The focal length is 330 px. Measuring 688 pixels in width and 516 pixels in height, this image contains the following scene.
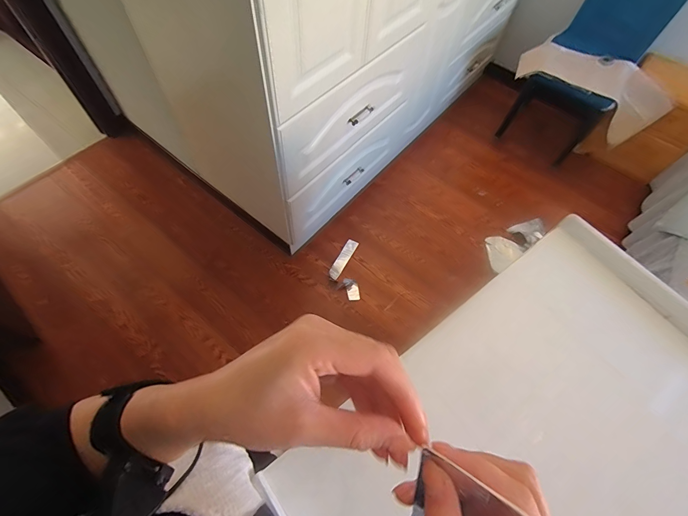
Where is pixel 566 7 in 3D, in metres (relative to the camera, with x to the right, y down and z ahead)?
(1.175, -1.321, 1.757)

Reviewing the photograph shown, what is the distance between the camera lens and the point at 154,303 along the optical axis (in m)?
1.417

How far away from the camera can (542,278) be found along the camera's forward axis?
0.712 metres

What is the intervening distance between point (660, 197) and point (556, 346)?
1512mm

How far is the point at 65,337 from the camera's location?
132.8 centimetres

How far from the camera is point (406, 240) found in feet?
5.281

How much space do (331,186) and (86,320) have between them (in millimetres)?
1150

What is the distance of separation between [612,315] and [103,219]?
1.953 metres

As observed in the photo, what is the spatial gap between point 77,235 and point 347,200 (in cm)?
125.0

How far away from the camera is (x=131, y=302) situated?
141.3cm

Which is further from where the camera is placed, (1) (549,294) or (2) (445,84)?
(2) (445,84)

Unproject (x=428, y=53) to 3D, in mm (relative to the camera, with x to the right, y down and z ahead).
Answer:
(349, -843, 1371)

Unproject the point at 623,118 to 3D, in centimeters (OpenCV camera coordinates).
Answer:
(137.9, -68.9, 164.3)

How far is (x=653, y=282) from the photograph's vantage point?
2.293ft

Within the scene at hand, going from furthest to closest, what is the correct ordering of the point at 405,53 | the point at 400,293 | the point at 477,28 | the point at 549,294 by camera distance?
the point at 477,28 > the point at 400,293 > the point at 405,53 > the point at 549,294

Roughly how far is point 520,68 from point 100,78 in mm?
2057

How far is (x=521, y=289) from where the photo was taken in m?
0.694

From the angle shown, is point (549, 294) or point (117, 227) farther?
point (117, 227)

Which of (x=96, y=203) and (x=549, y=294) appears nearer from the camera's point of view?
(x=549, y=294)

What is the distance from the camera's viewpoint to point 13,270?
53.29 inches

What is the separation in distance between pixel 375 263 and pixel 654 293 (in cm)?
98.7

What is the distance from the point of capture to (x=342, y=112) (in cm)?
112.6

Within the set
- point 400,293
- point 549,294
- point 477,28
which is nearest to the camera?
point 549,294
